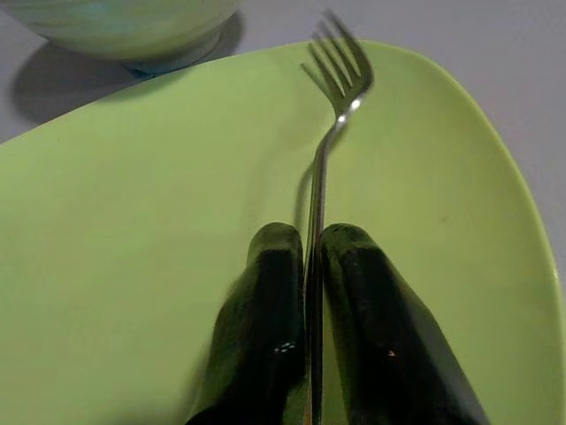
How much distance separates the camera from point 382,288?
69 mm

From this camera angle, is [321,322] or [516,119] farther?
[516,119]

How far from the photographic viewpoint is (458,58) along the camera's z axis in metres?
0.156

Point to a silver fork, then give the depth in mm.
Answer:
(340, 75), 145 mm

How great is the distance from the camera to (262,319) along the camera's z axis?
63 millimetres

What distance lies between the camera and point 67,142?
0.144 metres

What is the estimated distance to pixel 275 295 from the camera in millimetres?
67

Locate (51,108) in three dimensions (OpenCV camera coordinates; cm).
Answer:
(-11.8, -5.1, 18.1)

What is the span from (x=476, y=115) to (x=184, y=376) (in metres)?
0.121

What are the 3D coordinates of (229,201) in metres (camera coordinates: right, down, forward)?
(-0.019, -0.003, 0.127)

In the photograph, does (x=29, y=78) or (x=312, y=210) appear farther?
(x=29, y=78)

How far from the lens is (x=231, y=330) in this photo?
2.53 inches

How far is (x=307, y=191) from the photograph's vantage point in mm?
125

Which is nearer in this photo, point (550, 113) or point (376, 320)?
point (376, 320)

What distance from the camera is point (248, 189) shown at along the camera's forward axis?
0.129m

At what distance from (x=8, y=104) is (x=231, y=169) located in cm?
14.2

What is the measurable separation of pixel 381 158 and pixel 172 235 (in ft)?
0.253

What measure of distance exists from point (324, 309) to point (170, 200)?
0.071 m
